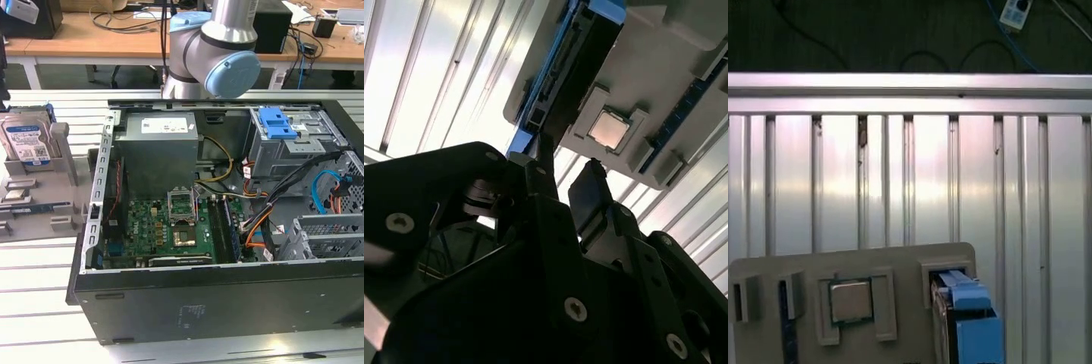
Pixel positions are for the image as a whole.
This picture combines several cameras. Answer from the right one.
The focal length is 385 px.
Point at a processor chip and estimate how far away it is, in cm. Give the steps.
Location: (852, 302)
Opposite edges: (850, 281), (852, 322)
Apparent span = sqrt((852 - 850)^2 + (322 - 281)^2) = 41 px
Real span: about 3.3 cm
Distance = focal length * real span / apparent span = 385 * 3.3 / 41 = 31.0 cm
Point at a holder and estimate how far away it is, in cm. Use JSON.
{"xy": [760, 362], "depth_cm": 31.8}
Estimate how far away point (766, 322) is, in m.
0.319
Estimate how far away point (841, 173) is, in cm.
33.3
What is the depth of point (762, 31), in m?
1.169
